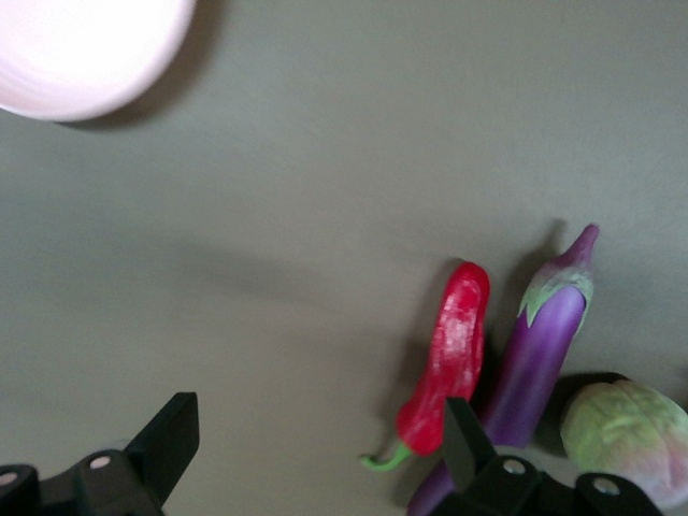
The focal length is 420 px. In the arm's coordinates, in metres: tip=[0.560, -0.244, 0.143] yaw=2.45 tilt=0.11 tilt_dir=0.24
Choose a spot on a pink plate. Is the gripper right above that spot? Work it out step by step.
Pink plate: at (77, 58)
Going straight down, the gripper lands at: (346, 313)
Offset right in the picture ≈ -0.170 m
Offset up in the picture ≈ 0.176 m
Picture right, in the arm's axes = (cos(yaw), sin(yaw)) = (cos(2.45), sin(2.45)) = (-0.770, 0.638)
Picture up, in the arm's axes = (-sin(yaw), cos(yaw)) = (-0.638, -0.770)
Move = offset right · picture right + offset up · picture up = -0.170 · (-0.770, 0.638) + 0.176 · (-0.638, -0.770) = (0.019, -0.244) m
New position = tip + move = (0.560, -0.244) + (0.019, -0.244) = (0.579, -0.488) m
Distance to move = √(0.019² + (-0.244)²) = 0.245 m
Lined up (within 0.02 m)? 0.245 ≥ 0.02, so no
